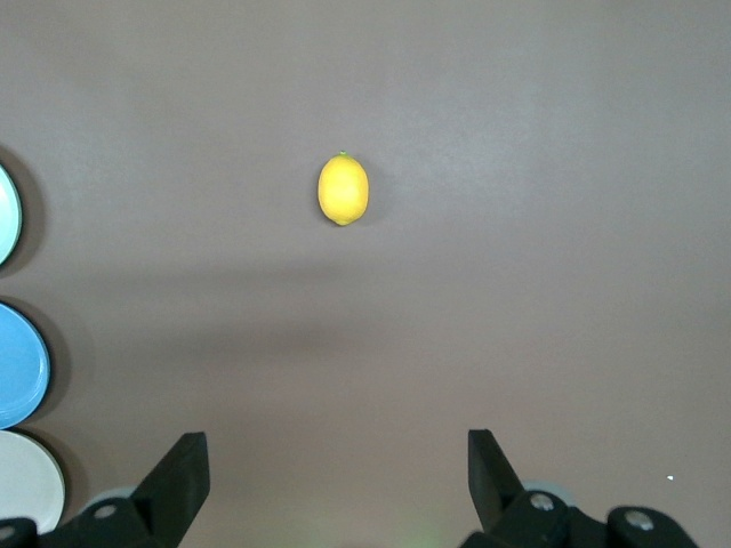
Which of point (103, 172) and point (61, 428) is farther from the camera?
point (61, 428)

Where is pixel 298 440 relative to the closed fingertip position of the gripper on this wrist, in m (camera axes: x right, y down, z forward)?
(-0.092, 0.183, 0.486)

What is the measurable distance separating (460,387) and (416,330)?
0.107 meters

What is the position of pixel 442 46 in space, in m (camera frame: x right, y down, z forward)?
(0.096, -0.296, 0.567)

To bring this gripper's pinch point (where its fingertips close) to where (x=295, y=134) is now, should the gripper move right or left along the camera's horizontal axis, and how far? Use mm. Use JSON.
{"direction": "left", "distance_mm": 86}

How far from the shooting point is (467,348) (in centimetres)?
62.7

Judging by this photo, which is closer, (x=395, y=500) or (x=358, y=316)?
(x=358, y=316)

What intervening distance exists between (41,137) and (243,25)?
311 mm

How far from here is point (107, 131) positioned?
587 mm

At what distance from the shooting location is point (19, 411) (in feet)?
2.068

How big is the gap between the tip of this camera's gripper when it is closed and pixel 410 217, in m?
0.463

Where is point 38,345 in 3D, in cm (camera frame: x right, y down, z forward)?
(-46.0, 9.7, 61.0)

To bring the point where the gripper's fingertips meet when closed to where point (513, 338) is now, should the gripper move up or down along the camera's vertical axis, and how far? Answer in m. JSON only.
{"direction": "down", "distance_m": 0.029}

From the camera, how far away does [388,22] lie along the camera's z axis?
563 millimetres

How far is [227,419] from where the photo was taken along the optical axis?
64.6 centimetres

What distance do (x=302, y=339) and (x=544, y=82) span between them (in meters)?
0.474

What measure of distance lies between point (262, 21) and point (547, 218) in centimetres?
45.7

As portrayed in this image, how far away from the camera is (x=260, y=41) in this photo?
56.8 cm

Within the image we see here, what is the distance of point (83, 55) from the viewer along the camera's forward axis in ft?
1.880

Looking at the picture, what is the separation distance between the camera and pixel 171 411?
64.5 centimetres

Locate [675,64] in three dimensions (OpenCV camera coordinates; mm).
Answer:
(398, -274, 567)

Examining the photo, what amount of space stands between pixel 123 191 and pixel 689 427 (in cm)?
87.3

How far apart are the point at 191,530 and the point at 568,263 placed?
687 millimetres

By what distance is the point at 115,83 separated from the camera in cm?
57.8
